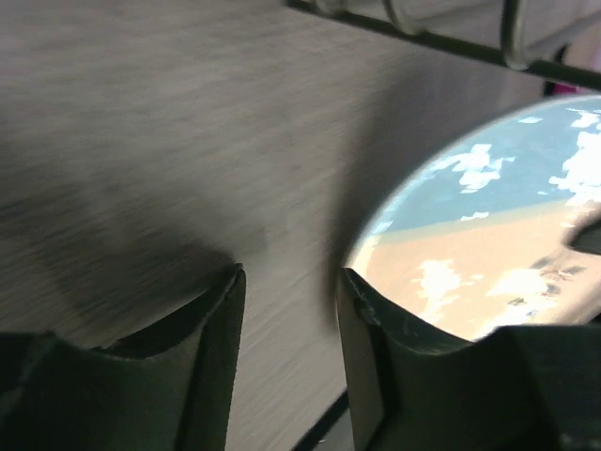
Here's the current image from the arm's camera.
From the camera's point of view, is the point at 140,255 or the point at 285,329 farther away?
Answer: The point at 285,329
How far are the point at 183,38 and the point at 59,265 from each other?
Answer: Approx. 6.9 centimetres
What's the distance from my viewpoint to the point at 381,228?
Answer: Approx. 18.8 centimetres
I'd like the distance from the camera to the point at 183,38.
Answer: Approx. 9.9 centimetres
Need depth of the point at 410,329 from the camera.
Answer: Approx. 8.4 centimetres
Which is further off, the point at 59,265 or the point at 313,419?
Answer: The point at 313,419
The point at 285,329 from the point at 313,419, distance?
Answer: Approx. 11.5 centimetres
